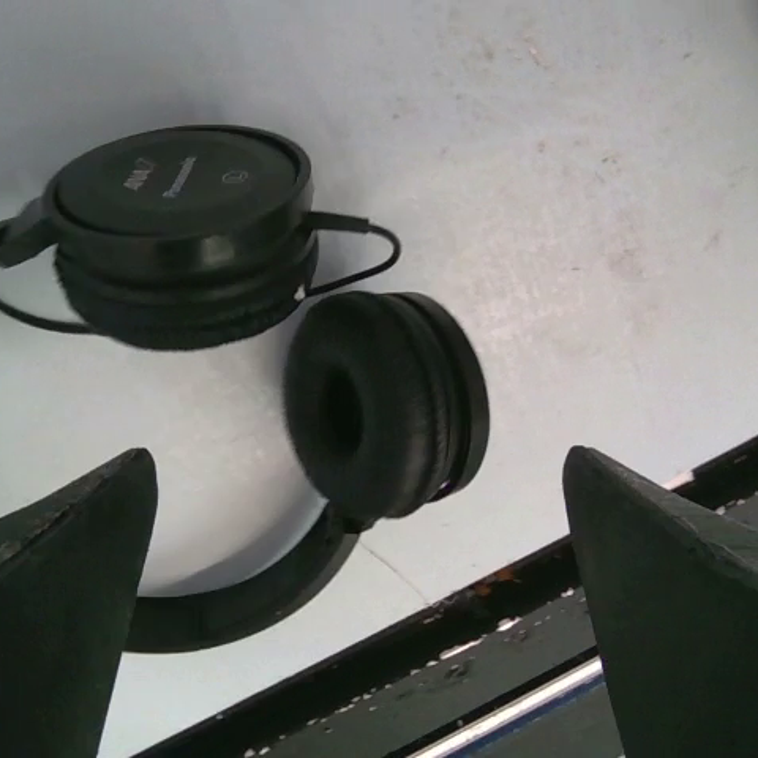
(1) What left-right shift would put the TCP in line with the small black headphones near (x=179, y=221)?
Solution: It's 4 cm left.
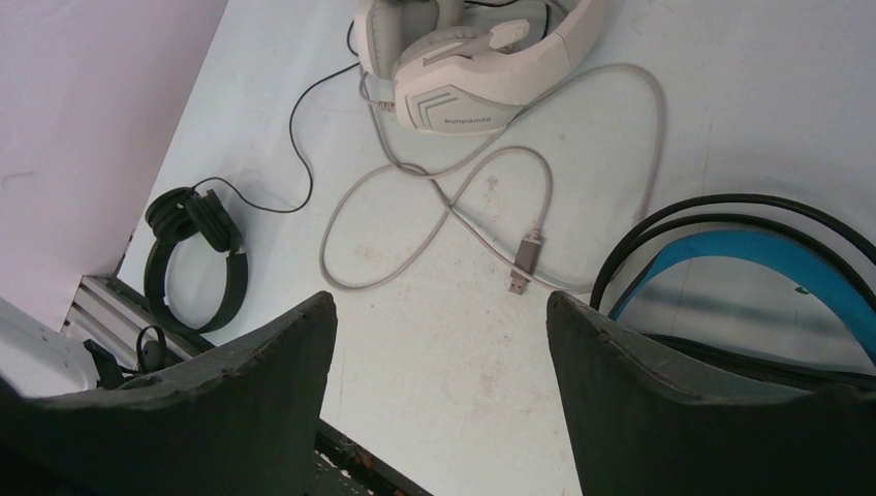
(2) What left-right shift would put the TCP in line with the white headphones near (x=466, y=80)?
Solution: It's 2 cm right.
